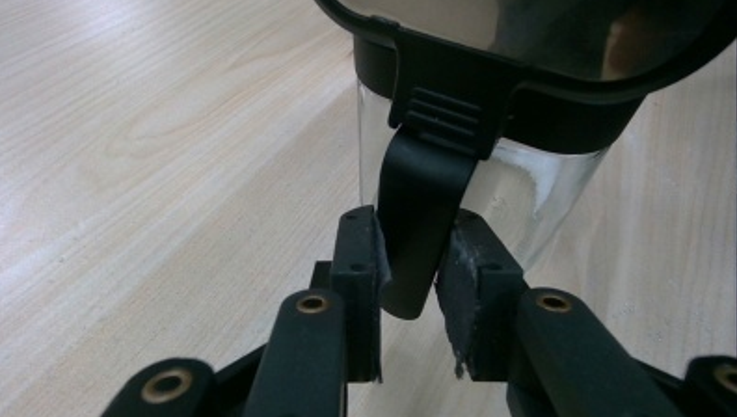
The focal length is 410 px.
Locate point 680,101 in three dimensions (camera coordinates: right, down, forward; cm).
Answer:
(17.4, -6.0, 22.1)

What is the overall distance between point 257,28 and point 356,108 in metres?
0.10

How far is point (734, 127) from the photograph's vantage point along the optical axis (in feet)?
0.68

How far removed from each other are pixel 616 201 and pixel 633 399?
15.1cm

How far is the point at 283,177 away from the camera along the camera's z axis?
0.594 ft

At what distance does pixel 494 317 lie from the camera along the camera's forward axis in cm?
7.1

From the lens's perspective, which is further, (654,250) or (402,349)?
(654,250)

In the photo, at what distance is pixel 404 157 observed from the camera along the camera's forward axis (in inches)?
2.89

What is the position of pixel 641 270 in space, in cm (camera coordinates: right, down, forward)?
(10.6, 2.4, 15.3)

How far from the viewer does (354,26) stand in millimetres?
68

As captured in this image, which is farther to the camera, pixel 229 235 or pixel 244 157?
pixel 244 157

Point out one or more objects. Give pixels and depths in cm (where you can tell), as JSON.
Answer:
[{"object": "clear container", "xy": [503, 196]}, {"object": "latch strap", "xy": [423, 215], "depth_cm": 7.8}]

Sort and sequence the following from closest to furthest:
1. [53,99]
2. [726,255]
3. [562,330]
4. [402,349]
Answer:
1. [562,330]
2. [402,349]
3. [726,255]
4. [53,99]

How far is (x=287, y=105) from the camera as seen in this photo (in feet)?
0.70

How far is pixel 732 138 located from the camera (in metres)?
0.20

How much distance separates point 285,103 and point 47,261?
4.88 inches

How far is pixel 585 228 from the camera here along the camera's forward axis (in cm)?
16.5

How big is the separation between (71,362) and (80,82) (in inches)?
6.45
